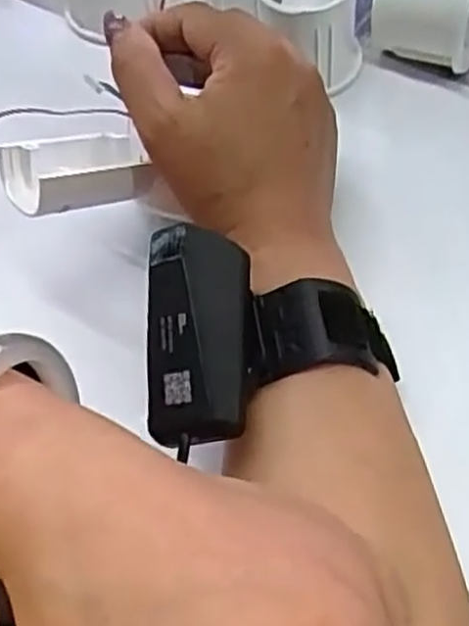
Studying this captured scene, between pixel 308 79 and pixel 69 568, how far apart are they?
0.21m

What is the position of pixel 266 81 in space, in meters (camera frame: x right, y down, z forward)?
(0.013, -0.087, 0.300)

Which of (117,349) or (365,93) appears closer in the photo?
(117,349)

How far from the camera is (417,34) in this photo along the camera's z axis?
16.05 inches

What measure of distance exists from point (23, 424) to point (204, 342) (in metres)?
0.07

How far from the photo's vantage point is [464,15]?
0.39 meters

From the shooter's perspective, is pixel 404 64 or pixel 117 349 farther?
pixel 404 64

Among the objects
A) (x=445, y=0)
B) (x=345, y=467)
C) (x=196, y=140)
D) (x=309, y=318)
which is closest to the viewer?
(x=345, y=467)

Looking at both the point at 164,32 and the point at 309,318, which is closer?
the point at 309,318

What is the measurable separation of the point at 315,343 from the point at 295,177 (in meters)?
0.07

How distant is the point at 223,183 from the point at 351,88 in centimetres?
15.2

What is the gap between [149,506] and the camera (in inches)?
7.05

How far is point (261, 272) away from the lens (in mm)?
293

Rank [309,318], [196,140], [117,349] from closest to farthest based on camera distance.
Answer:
[309,318]
[196,140]
[117,349]

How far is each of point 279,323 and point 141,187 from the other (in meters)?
0.10

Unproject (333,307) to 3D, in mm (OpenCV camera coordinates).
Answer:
(36, -2, 273)

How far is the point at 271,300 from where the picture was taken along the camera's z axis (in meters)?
0.28

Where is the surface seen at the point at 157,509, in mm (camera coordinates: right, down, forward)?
(-18, 47, 179)

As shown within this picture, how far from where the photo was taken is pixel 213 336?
0.25 m

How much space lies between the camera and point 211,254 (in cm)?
26.0

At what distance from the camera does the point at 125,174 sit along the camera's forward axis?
32.3 cm

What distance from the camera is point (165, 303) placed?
25.5 centimetres
